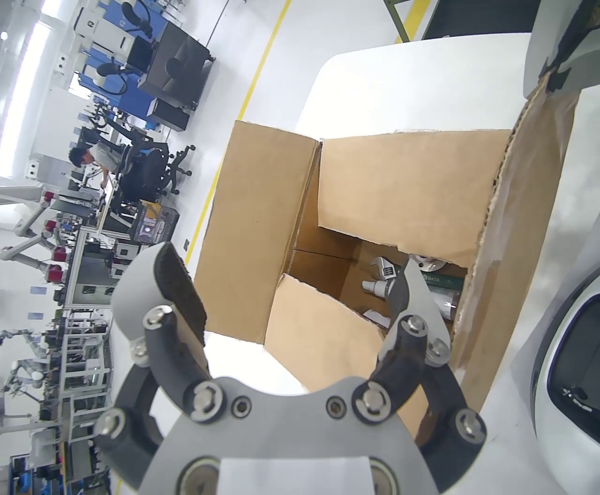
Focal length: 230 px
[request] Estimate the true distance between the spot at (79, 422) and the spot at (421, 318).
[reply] 592.6 cm
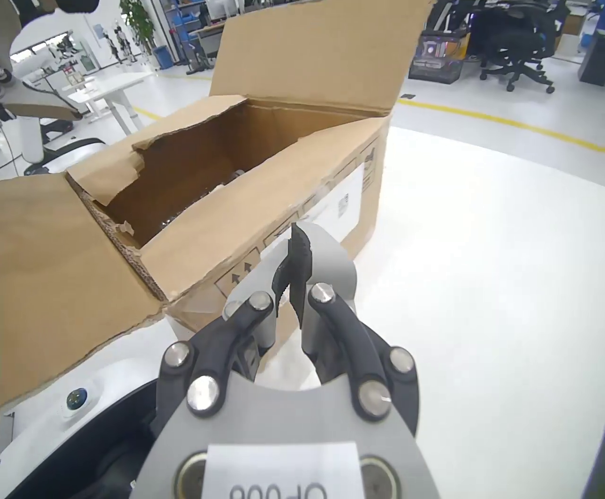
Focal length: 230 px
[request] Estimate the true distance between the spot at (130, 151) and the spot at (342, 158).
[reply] 24.0 cm
